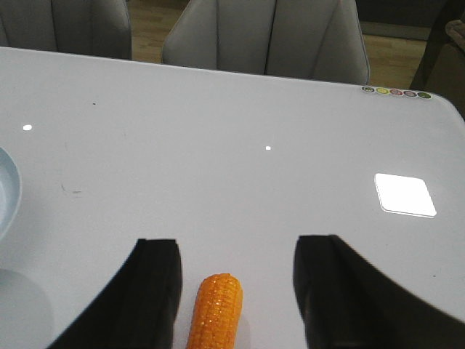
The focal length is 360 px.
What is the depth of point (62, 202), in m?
0.459
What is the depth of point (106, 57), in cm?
99.0
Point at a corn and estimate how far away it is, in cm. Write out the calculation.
Position in the image: (219, 302)
Edge pixels: (194, 308), (239, 317)
Size in the image = √((239 - 194)² + (317 - 308)²) = 46 px
True size ≈ 4.2 cm
Distance from the camera = focal length × true size / size in the image = 360 × 4.2 / 46 = 32.9 cm
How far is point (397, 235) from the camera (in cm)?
45.3
